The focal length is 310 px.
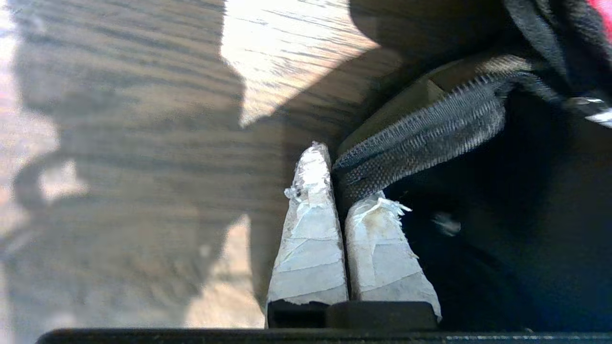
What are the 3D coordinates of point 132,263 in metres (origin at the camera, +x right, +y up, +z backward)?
(-0.116, -0.059, -0.206)

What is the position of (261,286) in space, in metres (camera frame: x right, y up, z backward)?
(-0.034, -0.085, -0.234)

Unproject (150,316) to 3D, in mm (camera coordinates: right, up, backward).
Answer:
(-107, -97, -211)

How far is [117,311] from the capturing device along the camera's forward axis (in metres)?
0.20

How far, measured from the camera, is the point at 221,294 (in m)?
0.23

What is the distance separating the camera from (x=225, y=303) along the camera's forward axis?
0.23 metres

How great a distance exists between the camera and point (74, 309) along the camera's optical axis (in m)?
0.19

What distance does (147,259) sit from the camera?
0.21m

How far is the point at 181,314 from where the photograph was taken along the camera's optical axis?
219mm

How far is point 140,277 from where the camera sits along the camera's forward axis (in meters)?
0.20

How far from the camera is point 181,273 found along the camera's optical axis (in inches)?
8.43

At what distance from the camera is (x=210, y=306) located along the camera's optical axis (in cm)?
22.5
